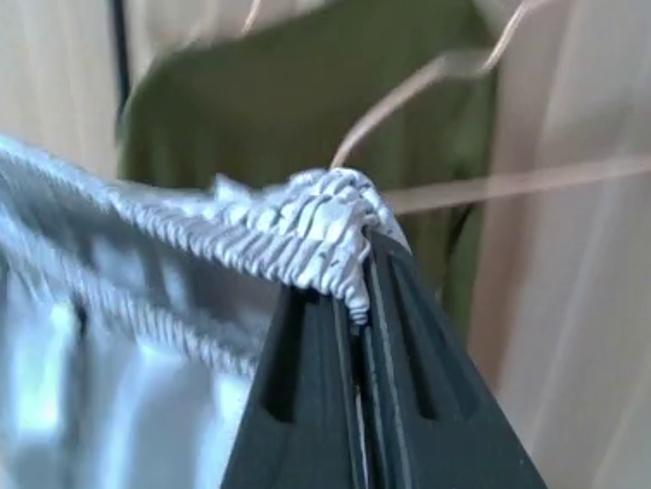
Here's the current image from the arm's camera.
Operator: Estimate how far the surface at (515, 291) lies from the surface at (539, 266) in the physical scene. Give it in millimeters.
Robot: ~47 millimeters
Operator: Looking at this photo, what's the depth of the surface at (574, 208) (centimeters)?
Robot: ~63.5 centimeters
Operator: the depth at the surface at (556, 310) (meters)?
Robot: ~0.688 meters
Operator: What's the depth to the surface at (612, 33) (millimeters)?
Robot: ~554 millimeters
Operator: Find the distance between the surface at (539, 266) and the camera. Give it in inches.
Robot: ~26.8 inches
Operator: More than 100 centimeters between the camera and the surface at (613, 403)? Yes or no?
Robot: No
